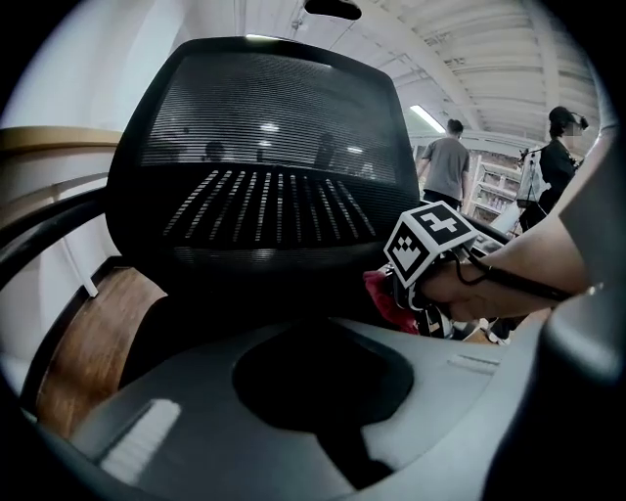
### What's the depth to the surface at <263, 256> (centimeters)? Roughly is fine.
Somewhere near 24 cm.

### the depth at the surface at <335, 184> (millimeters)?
216 mm.

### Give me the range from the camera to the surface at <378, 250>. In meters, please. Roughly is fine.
Maybe 0.29 m.

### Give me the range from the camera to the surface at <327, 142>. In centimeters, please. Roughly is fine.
That's 20 cm.

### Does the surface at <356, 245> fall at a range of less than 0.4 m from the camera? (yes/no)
yes

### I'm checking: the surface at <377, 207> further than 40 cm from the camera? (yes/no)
no

